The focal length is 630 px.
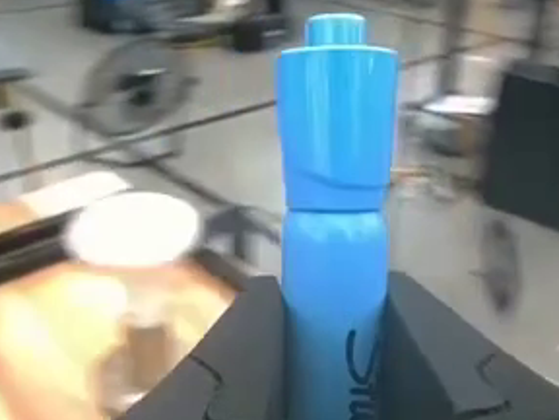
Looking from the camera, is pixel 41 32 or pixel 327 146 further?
pixel 41 32

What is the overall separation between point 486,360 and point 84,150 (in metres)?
3.134

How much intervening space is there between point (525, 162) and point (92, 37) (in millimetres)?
3670

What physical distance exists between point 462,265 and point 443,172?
764 millimetres

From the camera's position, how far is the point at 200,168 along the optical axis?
2.961 metres

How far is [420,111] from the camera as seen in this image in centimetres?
333.1

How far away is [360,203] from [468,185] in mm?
2827

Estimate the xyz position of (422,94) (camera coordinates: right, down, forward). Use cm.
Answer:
(82.8, -67.4, 367.1)

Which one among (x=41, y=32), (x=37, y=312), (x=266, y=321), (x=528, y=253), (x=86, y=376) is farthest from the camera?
(x=41, y=32)

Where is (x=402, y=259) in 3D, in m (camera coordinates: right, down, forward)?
(0.441, 0.176, 2.277)

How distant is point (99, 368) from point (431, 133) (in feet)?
9.353

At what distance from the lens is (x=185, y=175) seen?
9.435 feet

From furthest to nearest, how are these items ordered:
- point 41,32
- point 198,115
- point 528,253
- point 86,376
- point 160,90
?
point 41,32 → point 198,115 → point 160,90 → point 528,253 → point 86,376

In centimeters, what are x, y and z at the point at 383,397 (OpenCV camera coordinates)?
(1.5, 2.6, 8.9)

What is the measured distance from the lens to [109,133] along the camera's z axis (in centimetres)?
287.4

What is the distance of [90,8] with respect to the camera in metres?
4.946

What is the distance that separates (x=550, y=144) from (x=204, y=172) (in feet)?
4.820

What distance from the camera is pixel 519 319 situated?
1.993 metres

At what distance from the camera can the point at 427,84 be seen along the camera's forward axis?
151.59 inches

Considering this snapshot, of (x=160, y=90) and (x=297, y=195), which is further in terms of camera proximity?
(x=160, y=90)

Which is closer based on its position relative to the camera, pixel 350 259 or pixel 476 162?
pixel 350 259

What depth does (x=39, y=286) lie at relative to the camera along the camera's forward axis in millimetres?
674

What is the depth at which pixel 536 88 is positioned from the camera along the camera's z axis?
234.4 cm
